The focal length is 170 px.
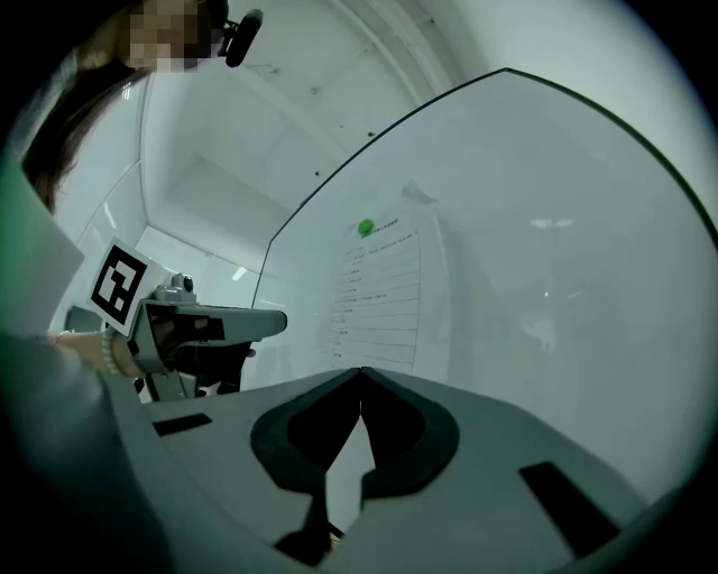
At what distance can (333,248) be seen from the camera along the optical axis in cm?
35.2

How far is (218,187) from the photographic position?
2310 mm

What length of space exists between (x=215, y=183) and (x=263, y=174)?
95.0 cm

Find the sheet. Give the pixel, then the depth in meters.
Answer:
(383, 296), 0.215 meters

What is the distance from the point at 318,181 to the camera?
2.636m

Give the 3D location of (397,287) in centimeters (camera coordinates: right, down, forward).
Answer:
(4.6, 0.4, 20.4)

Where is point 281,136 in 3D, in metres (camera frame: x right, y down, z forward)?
(-1.148, -2.153, 1.846)

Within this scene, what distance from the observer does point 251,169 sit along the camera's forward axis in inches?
92.67

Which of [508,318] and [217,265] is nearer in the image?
[508,318]

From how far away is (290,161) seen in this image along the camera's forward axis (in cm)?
227.5

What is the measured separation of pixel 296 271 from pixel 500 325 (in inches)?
18.00

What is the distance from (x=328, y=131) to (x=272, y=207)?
2.025m

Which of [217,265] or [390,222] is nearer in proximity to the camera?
[390,222]

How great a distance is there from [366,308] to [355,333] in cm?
3.7

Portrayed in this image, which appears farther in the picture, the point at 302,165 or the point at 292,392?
the point at 302,165

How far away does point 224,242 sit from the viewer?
238.5 cm

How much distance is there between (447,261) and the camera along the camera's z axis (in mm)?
170

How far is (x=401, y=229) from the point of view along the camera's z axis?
0.766 feet
